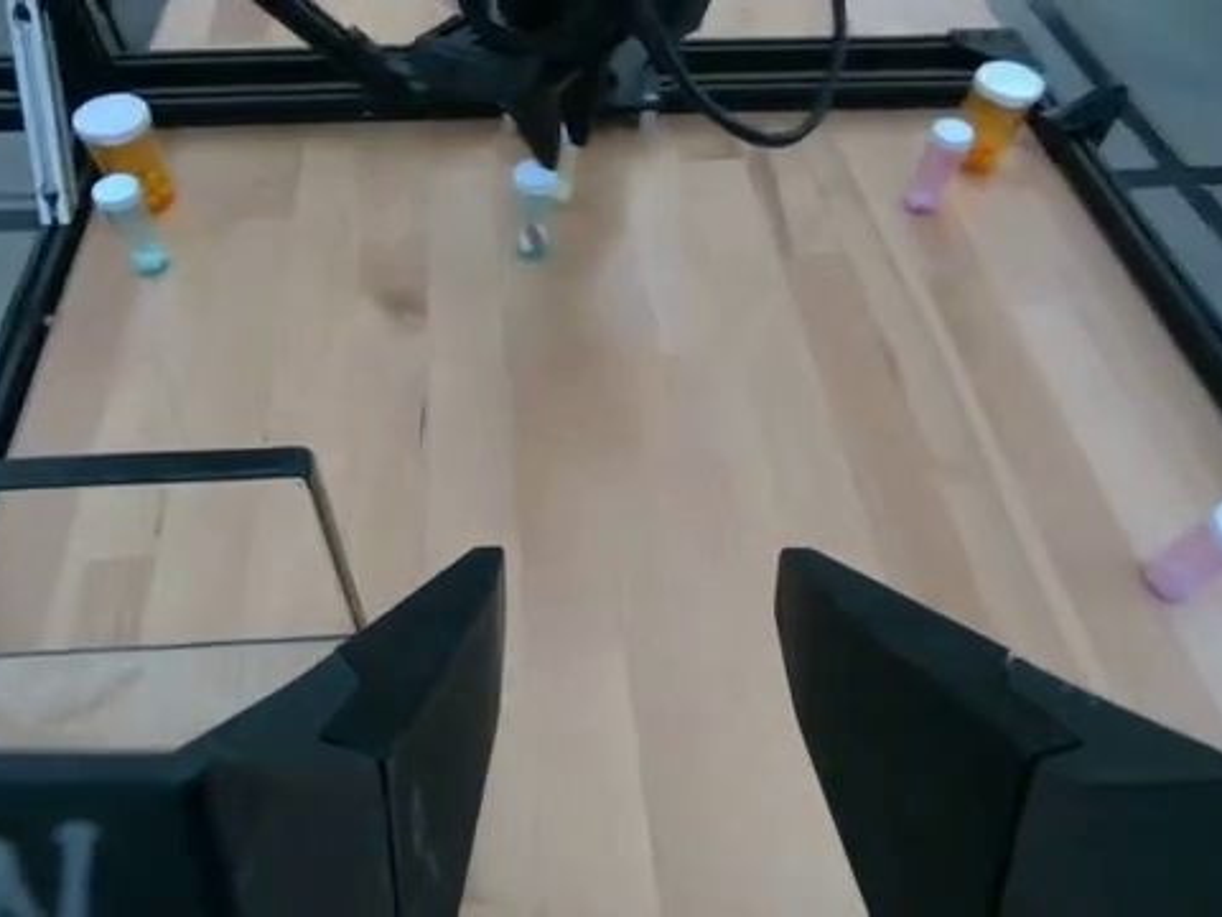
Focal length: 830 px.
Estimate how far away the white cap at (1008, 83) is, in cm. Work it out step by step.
Physical span ≈ 4.7 cm
Opposite edges: (978, 68), (1039, 99)
Span in pixels = √((1039 − 978)² + (99 − 68)²) = 68 px
Distance from the camera = focal length × physical span / span in pixels = 830 × 4.7 / 68 = 57.4 cm
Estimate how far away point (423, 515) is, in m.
0.445
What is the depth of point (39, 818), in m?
0.035
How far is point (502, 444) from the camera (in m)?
0.472
